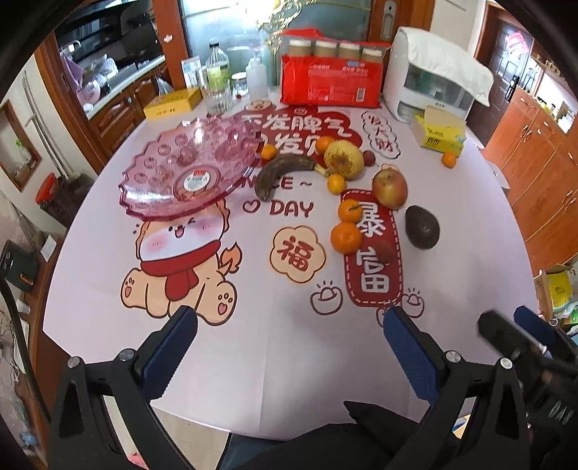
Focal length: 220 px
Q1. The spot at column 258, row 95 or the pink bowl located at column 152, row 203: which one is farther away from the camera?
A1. spot at column 258, row 95

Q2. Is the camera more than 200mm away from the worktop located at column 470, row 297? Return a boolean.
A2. true

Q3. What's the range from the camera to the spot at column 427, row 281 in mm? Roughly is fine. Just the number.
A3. 300

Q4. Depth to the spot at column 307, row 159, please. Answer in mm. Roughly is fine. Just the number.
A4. 387

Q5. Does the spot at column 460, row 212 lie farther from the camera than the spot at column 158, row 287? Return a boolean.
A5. true

